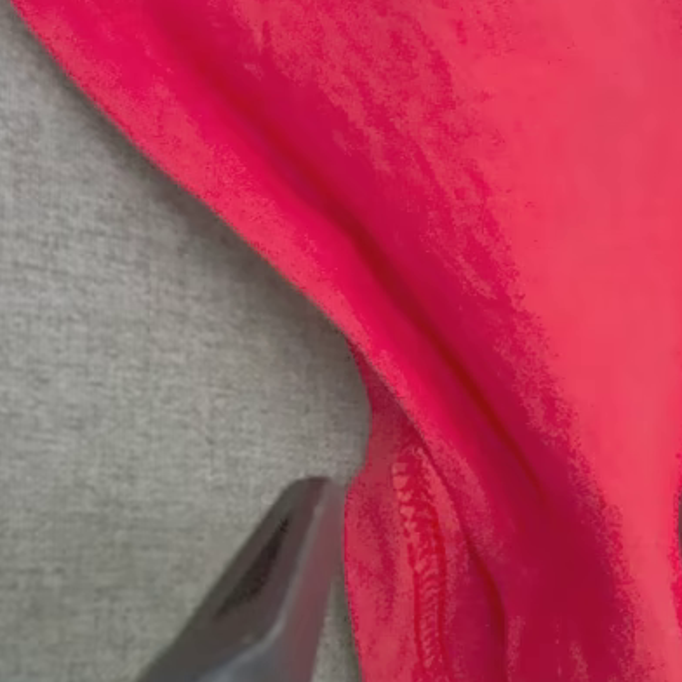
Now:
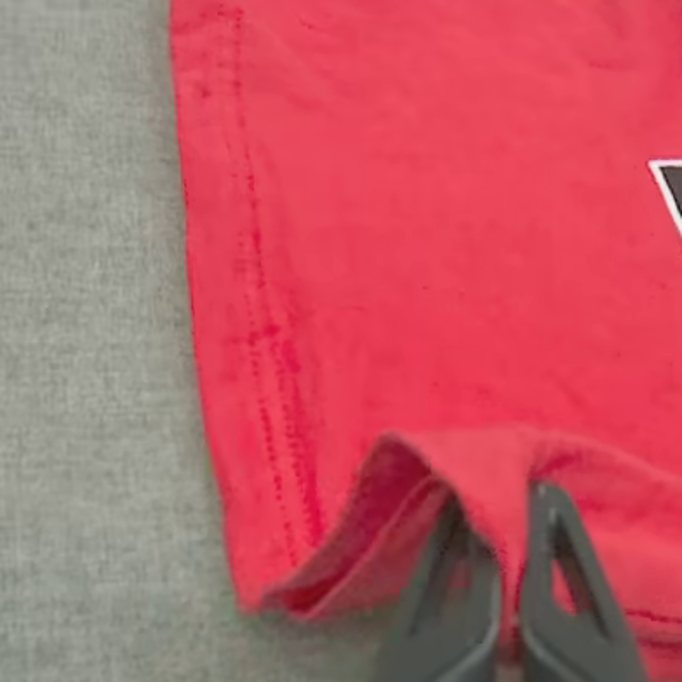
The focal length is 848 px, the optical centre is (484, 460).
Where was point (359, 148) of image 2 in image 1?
out of view
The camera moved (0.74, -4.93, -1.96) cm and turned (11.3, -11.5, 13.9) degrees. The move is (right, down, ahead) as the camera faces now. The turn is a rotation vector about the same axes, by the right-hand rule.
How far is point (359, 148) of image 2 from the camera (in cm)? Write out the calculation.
In image 1: out of view, so can't triangulate
Estimated depth ≈ 23.7 cm
